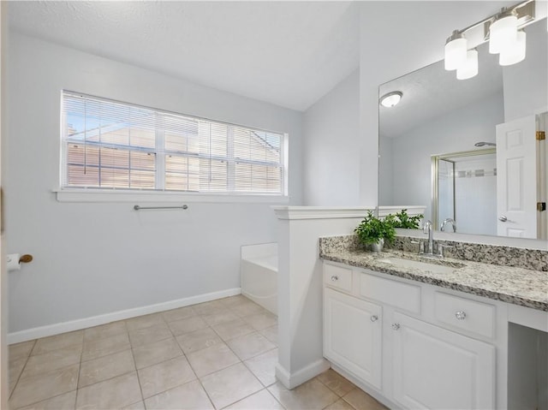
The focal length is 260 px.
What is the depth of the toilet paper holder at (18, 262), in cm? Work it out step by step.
Opposite edges: (6, 263), (32, 259)
Real size ≈ 20.5 cm
Apparent size = √((32 − 6)² + (263 − 259)²) = 26 px
Depth = focal length × real size / apparent size = 260 × 20.5 / 26 = 205.0 cm
